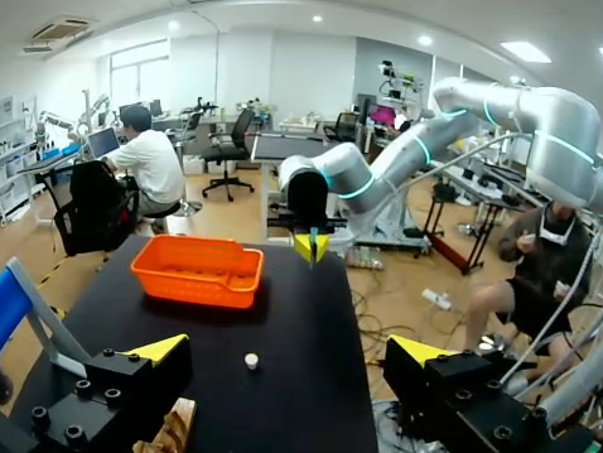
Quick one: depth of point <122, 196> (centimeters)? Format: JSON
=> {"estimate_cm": 128.8}
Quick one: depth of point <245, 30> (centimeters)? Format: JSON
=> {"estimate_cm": 399.0}
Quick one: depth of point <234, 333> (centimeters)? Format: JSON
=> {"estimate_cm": 49.6}
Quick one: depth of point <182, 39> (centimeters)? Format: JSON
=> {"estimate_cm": 398.3}
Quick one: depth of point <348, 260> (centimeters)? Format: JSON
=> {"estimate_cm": 202.4}
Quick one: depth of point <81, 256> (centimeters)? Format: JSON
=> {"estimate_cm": 176.5}
